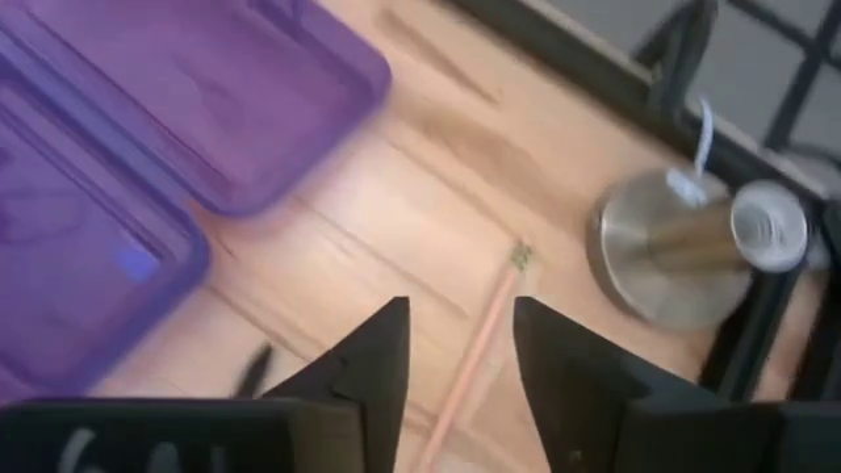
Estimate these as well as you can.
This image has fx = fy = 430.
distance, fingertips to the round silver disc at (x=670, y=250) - 7.2 inches
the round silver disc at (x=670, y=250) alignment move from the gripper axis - 5.1 inches to the right; 1.3 inches down
